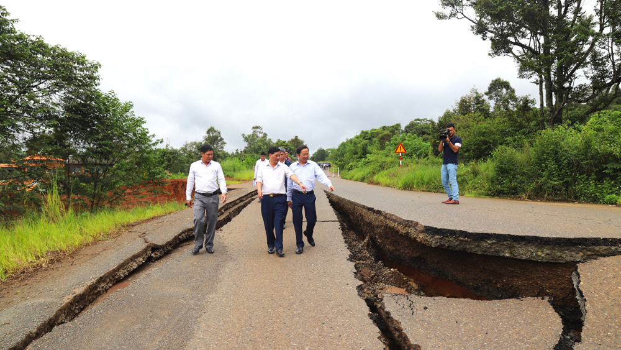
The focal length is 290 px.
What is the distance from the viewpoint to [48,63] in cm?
678

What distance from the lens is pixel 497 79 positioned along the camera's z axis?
3119 cm

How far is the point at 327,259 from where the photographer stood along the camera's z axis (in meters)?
3.83

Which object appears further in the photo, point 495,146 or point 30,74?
point 495,146

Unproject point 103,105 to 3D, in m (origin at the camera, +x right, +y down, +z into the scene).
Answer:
(-5.68, -1.89, 7.88)

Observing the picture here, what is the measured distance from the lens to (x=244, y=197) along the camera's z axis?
11.4m

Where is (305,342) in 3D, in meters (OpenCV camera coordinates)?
(-0.03, 1.17, 2.01)

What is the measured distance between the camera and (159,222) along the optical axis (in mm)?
6414

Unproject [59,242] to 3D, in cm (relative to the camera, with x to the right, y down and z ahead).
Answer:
(-391, 105, 446)

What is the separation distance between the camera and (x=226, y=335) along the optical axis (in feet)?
6.98

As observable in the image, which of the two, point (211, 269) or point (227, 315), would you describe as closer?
point (227, 315)

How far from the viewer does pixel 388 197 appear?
356 inches

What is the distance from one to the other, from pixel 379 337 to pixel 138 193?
913 cm

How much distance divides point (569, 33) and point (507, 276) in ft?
48.9

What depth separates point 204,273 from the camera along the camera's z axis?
350 centimetres

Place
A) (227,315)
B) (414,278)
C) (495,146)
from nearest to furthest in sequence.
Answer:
(227,315)
(414,278)
(495,146)

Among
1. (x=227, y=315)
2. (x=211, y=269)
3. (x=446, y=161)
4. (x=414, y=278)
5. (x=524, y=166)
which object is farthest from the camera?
(x=524, y=166)

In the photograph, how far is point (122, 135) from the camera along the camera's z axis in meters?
8.34

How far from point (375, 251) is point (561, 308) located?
105 inches

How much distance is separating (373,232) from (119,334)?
4.58m

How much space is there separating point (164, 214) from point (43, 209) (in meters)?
2.48

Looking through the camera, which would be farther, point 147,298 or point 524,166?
point 524,166

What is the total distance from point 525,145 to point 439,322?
8.98 meters
